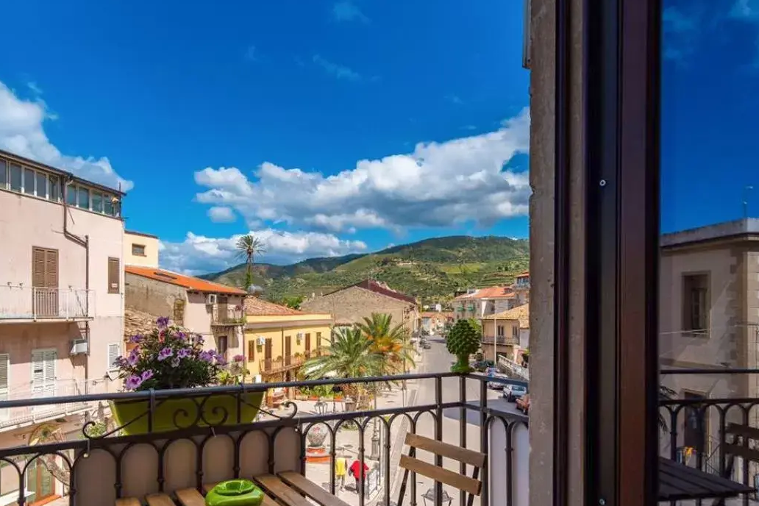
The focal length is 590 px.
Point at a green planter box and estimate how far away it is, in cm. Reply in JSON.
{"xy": [185, 412], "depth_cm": 185.3}
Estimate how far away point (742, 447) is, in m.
1.27
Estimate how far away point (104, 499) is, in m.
1.81
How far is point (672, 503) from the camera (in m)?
1.30
